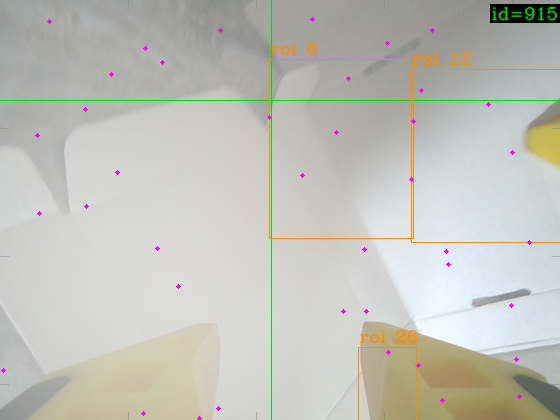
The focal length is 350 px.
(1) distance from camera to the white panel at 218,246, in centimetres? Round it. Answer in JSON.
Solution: {"estimate_cm": 21}
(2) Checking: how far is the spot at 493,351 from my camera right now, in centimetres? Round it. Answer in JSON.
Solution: {"estimate_cm": 28}
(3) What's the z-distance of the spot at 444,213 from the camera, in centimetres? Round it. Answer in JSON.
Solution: {"estimate_cm": 26}
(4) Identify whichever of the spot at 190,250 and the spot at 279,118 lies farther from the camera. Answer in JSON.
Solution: {"estimate": "spot at 279,118"}
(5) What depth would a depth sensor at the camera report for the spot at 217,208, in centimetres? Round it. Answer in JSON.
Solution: {"estimate_cm": 22}
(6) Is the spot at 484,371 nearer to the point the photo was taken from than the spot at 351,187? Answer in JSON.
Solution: {"estimate": true}
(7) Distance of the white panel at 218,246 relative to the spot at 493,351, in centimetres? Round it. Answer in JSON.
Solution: {"estimate_cm": 24}
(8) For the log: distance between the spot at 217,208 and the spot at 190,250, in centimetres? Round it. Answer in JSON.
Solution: {"estimate_cm": 3}
